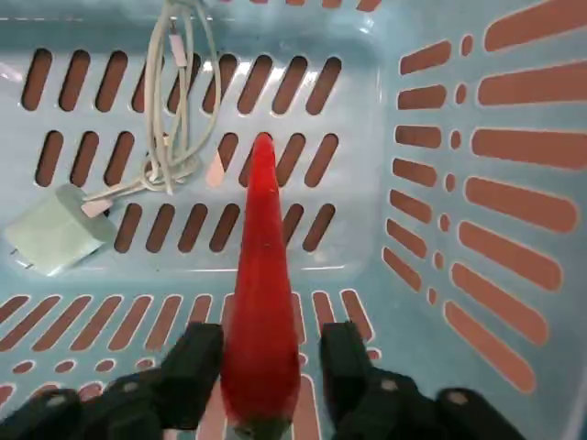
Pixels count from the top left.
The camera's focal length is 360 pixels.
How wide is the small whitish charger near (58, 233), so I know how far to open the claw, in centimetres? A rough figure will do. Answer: 4 centimetres wide.
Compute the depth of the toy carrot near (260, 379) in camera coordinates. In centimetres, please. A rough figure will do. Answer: 11 centimetres from the camera.
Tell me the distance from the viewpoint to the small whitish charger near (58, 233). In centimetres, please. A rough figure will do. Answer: Around 21 centimetres.
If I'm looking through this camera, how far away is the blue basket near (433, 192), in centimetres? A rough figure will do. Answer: The camera is 18 centimetres from the blue basket near (433, 192).
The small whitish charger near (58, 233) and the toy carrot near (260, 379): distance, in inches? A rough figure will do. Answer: roughly 7 inches
